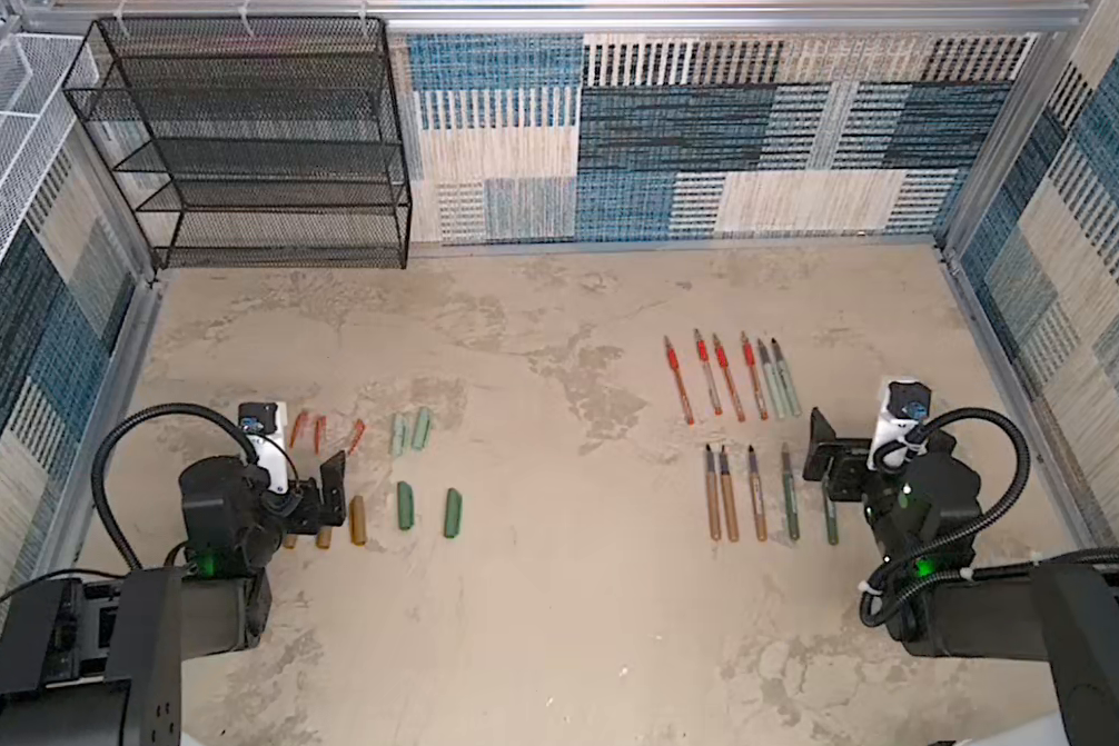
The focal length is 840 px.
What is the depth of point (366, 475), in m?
0.999
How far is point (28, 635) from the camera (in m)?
0.480
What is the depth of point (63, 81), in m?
0.868
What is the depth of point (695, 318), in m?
1.155
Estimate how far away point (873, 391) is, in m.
1.073
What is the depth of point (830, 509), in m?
0.953
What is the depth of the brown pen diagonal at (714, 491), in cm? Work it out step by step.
Edges: (710, 443), (718, 539)
Actual size ≈ 11.4 cm
Size in pixels = sqrt((718 - 710)^2 + (539 - 443)^2) = 96 px
Depth = focal length * actual size / size in pixels = 840 * 11.4 / 96 = 99.8 cm
